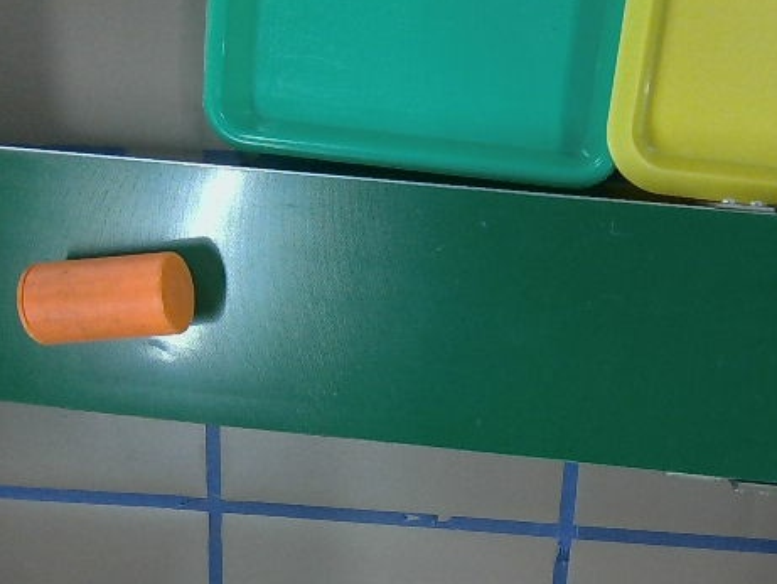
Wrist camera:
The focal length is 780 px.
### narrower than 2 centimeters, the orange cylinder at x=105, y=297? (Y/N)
N

